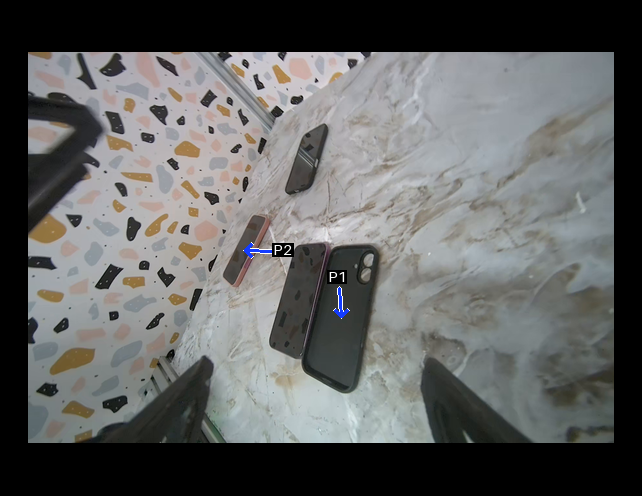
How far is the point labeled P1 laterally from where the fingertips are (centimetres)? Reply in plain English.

3.2 cm right or so.

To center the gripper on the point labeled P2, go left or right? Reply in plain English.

It's left for the point labeled P2.

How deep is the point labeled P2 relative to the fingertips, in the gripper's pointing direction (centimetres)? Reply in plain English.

About 34.4 cm, forward only.

